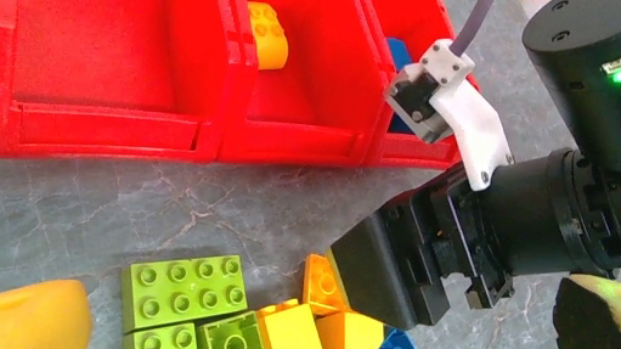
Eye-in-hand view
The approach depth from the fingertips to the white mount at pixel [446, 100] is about 16 centimeters.
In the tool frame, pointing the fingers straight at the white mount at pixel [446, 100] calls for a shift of 6 centimeters to the right and 2 centimeters down.
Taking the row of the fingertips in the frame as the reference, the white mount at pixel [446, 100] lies above it.
